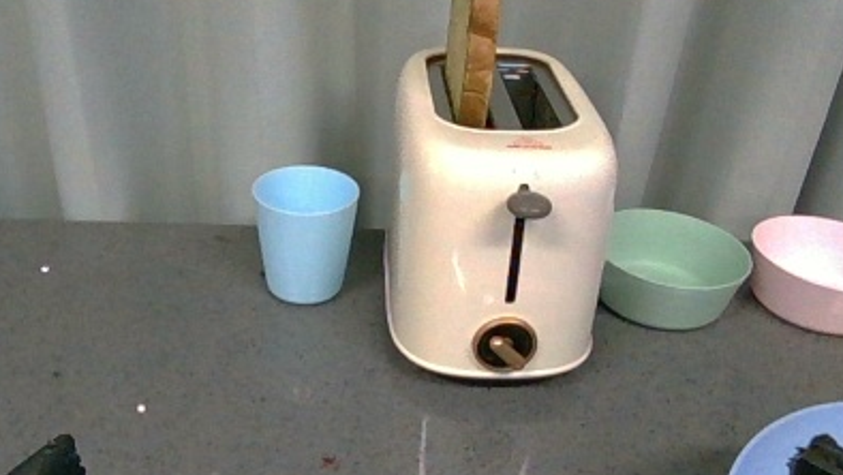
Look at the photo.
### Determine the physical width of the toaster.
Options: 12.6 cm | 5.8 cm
12.6 cm

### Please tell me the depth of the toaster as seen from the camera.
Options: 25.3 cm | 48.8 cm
48.8 cm

